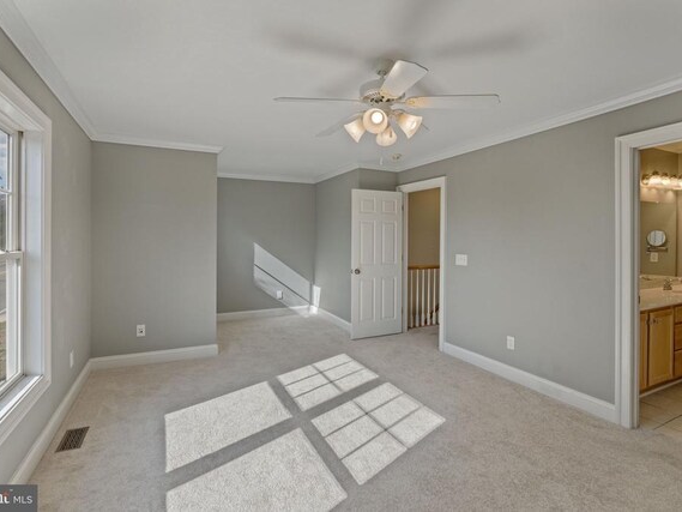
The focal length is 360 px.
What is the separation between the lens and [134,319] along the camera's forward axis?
12.6 feet

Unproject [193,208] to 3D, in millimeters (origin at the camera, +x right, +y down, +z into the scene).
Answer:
(-1660, -540, 4052)

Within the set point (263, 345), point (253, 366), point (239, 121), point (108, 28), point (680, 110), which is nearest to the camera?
point (108, 28)

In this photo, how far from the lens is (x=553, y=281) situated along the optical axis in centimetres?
315

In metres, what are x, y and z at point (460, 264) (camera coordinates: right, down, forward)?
(1.37, 0.10, 4.14)

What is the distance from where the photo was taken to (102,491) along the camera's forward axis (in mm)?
1899

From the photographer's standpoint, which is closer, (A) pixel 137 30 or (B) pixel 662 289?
(A) pixel 137 30

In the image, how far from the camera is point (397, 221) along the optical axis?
511cm

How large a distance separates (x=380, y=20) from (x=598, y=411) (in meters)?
3.12

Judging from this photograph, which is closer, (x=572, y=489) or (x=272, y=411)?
(x=572, y=489)

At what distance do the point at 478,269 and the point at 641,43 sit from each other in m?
2.34

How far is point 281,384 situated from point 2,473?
1958 mm

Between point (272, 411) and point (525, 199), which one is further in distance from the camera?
point (525, 199)

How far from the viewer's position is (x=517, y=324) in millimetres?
3474

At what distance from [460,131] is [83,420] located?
3.99 m

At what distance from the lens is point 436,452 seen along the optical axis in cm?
228

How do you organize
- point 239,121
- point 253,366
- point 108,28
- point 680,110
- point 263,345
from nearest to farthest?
point 108,28
point 680,110
point 239,121
point 253,366
point 263,345

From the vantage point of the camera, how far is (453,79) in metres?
2.39

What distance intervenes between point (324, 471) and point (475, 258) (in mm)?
2715

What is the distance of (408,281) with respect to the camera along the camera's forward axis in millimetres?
5591

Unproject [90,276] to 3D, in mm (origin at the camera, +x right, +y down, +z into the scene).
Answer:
(-2520, 205, 3613)

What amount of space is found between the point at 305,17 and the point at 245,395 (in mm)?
2791

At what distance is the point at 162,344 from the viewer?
396 centimetres
